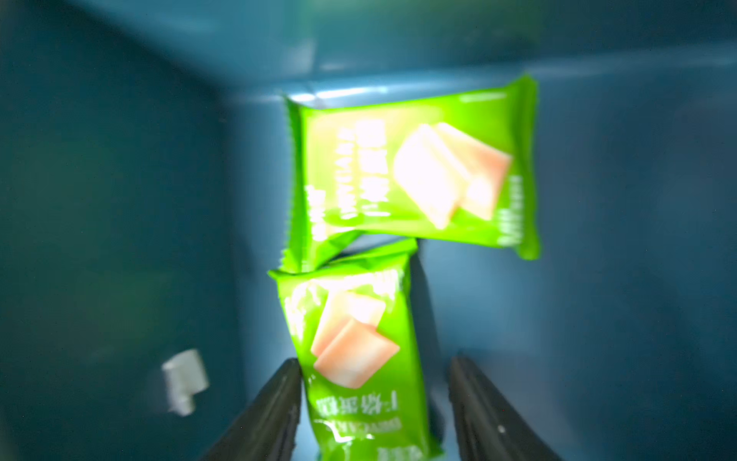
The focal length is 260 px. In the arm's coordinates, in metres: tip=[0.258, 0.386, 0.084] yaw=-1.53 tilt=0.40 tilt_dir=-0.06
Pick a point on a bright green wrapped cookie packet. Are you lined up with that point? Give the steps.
Bright green wrapped cookie packet: at (354, 350)
Spot straight below the gripper: (372, 376)
Error right in the picture ≈ -0.006 m
Error up in the picture ≈ 0.015 m
Picture right, in the arm's axes = (cos(yaw), sin(yaw)) = (cos(-1.53), sin(-1.53)) = (0.041, -0.999)
Picture up, in the arm's axes = (-sin(yaw), cos(yaw)) = (0.999, 0.041)
Move = error right · picture right + error up · picture up = -0.006 · (0.041, -0.999) + 0.015 · (0.999, 0.041) = (0.015, 0.007) m
Goal = tip + move = (0.258, 0.386) + (0.015, 0.007) = (0.273, 0.393) m
Length of the move = √(0.015² + 0.007²) = 0.017 m
Lined up (within 0.02 m)? 0.017 < 0.02, so yes
